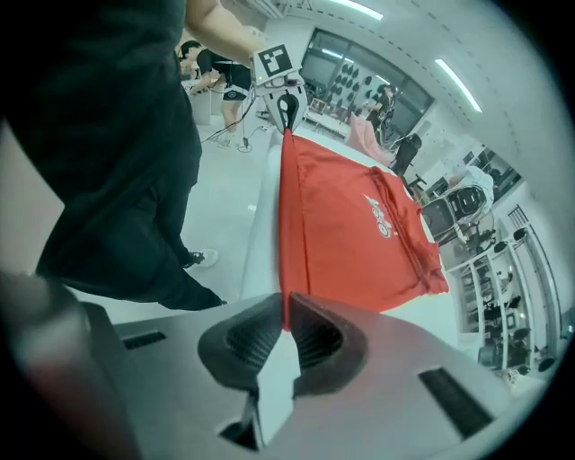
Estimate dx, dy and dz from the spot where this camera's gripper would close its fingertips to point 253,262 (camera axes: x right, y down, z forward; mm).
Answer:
(-33, -11, 52)

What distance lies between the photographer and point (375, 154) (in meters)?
1.619

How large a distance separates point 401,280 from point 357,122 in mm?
1936

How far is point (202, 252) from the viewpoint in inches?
30.49

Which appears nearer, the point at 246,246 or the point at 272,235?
the point at 272,235

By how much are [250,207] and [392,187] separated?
40.71 inches

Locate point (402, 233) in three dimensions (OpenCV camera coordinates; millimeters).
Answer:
(278, 12, 265)

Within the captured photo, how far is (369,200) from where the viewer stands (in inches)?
11.72

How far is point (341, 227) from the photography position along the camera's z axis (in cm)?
18.9

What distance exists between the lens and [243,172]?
4.443ft

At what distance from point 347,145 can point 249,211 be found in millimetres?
1507

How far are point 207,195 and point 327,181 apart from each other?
1.145 metres

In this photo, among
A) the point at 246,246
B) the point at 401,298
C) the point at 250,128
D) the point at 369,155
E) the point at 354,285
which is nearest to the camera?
the point at 354,285

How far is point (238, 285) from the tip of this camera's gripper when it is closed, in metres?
0.841

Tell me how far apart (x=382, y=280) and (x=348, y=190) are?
0.668 feet

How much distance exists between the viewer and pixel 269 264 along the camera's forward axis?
0.518 ft

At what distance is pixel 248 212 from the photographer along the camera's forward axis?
1.122 meters

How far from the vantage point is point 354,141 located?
1403mm

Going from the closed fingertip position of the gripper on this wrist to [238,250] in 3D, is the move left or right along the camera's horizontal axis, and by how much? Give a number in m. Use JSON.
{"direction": "left", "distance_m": 0.338}

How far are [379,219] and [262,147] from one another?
1.915 metres

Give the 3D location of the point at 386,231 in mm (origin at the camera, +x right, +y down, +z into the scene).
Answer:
(221, 7, 259)

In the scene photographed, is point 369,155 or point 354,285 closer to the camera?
point 354,285

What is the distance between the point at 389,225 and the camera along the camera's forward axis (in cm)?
27.4

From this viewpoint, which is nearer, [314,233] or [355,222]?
[314,233]

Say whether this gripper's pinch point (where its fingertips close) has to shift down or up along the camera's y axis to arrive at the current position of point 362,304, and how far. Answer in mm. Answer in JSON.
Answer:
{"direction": "down", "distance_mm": 39}

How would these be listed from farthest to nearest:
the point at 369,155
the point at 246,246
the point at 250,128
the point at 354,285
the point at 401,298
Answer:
the point at 250,128, the point at 369,155, the point at 246,246, the point at 401,298, the point at 354,285

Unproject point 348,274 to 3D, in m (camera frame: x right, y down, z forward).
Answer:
(0.074, 0.056, 0.150)
